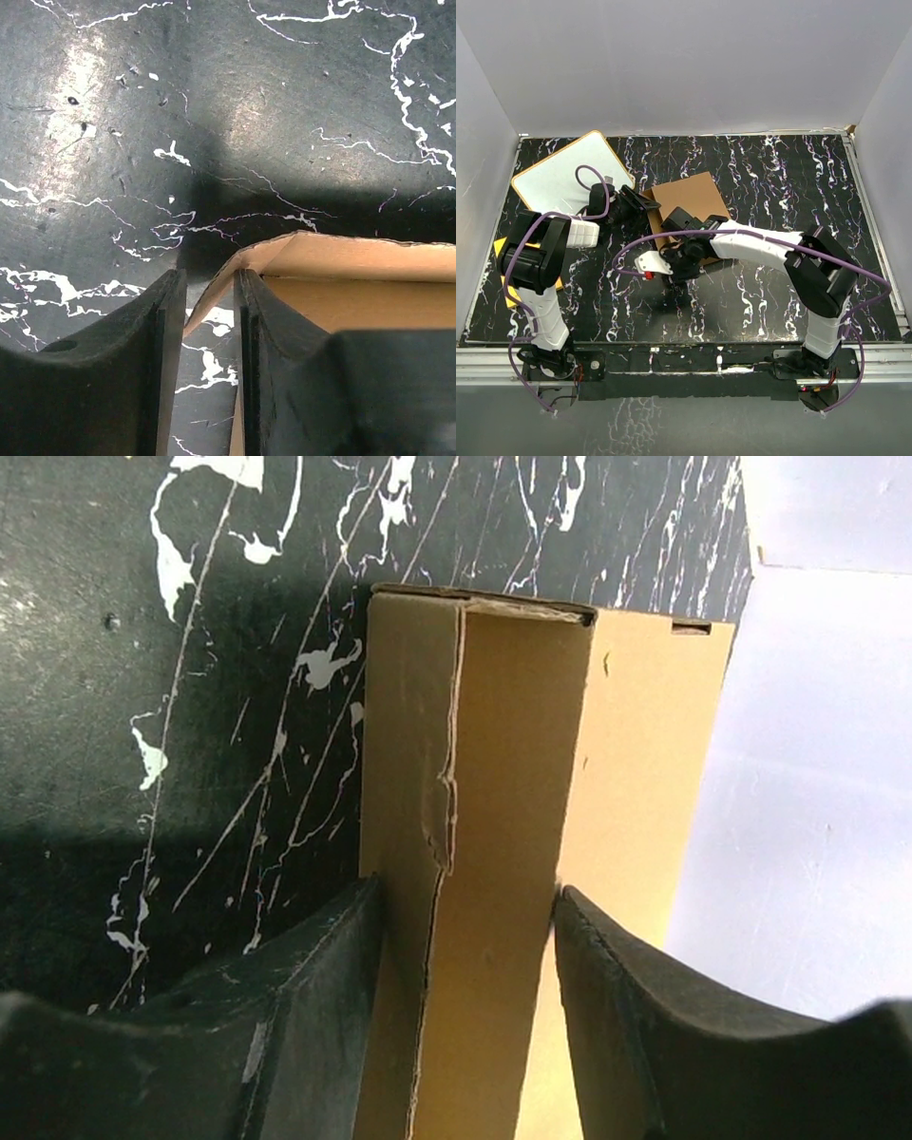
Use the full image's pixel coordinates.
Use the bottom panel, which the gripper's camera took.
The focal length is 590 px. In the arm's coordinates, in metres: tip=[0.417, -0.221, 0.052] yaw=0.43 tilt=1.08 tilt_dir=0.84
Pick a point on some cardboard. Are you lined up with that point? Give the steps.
Cardboard: at (513, 757)
Going straight down, the gripper lands at: (464, 896)
Error right in the picture ~ 0.005 m
Error up in the picture ~ 0.038 m
Picture right, in the arm's axes = (cos(yaw), sin(yaw)) = (cos(0.43), sin(0.43)) = (0.909, 0.417)
Picture up, in the arm's axes = (-sin(yaw), cos(yaw)) = (-0.417, 0.909)
Move = error right * picture right + error up * picture up = 0.005 * (0.909, 0.417) + 0.038 * (-0.417, 0.909) = (-0.011, 0.037) m
Goal = tip + move = (0.417, -0.221) + (-0.011, 0.037) = (0.406, -0.184) m
Distance to move = sqrt((-0.011)**2 + 0.037**2) = 0.039 m
Lined up (within 0.02 m)? 0.039 >= 0.02, so no
